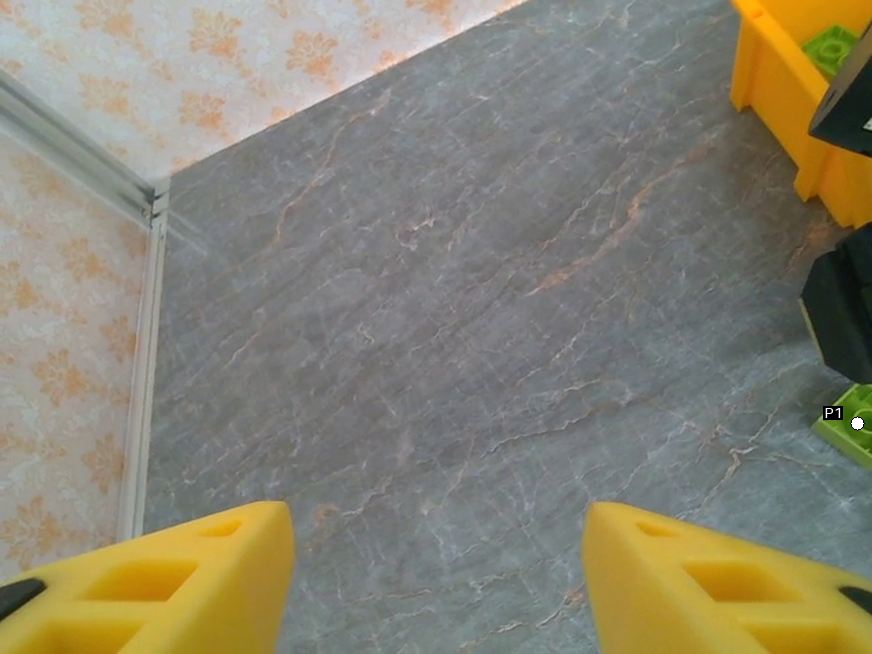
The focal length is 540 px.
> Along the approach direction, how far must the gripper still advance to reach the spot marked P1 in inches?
About 6.4 inches, forward only.
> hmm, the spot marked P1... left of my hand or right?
right
